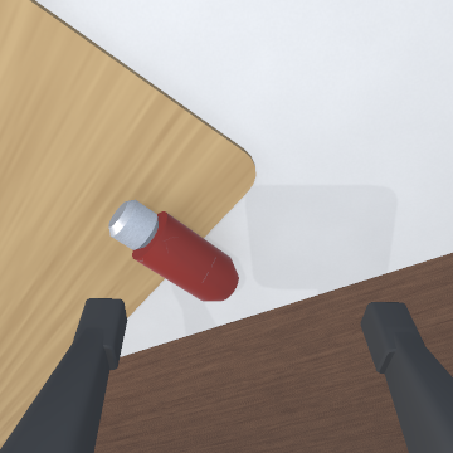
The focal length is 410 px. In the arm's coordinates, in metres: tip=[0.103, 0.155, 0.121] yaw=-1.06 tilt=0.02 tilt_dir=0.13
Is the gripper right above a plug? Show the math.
Plug: at (174, 252)
Going straight down, the gripper lands at: (234, 202)
Error right in the picture ~ -0.022 m
Error up in the picture ~ -0.008 m
Picture right, in the arm's axes = (cos(yaw), sin(yaw)) = (cos(-1.06), sin(-1.06)) = (0.489, -0.872)
Picture up, in the arm's axes = (-sin(yaw), cos(yaw)) = (0.872, 0.489)
Move = error right * picture right + error up * picture up = -0.022 * (0.489, -0.872) + (-0.008) * (0.872, 0.489) = (-0.018, 0.015) m
Goal = tip + move = (0.103, 0.155) + (-0.018, 0.015) = (0.085, 0.170) m
Distance to move = sqrt((-0.018)**2 + 0.015**2) = 0.023 m
Lined up (within 0.02 m)? 0.023 >= 0.02, so no
